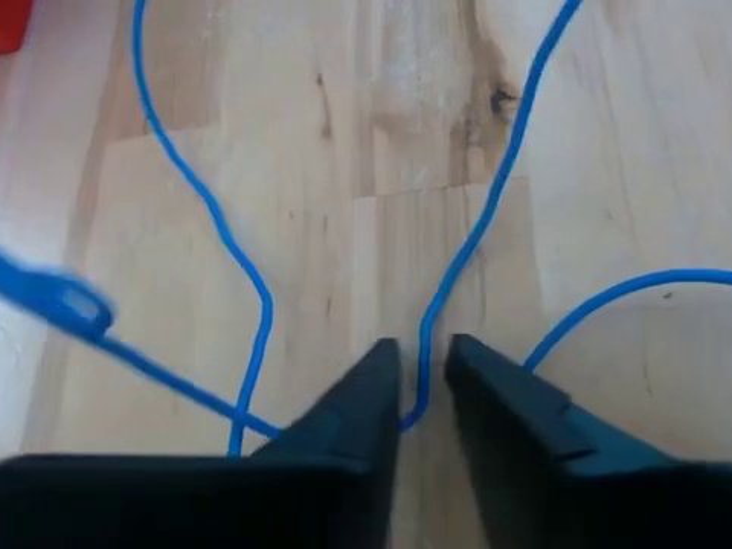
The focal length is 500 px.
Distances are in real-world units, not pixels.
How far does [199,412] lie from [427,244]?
0.221 feet

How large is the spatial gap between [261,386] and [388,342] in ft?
0.121

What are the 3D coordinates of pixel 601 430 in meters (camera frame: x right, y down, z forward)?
(0.030, 0.020, 0.063)

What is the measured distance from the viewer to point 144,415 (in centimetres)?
11.9

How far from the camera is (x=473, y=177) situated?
122mm

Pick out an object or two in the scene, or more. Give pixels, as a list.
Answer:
- blue cord [479, 229]

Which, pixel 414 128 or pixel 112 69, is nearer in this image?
pixel 414 128

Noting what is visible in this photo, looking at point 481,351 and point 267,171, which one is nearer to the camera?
point 481,351

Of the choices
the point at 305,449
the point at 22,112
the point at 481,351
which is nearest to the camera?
the point at 305,449

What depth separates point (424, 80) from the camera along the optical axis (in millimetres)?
134

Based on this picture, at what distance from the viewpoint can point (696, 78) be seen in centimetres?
11.4

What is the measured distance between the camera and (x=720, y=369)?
9.5 centimetres

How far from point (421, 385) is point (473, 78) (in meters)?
0.081

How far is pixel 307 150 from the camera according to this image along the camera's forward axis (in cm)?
13.4

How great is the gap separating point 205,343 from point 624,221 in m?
0.102

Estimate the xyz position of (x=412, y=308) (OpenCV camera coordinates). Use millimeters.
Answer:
(11, 8, 114)

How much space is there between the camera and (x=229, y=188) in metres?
0.135

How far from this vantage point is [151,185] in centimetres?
14.2
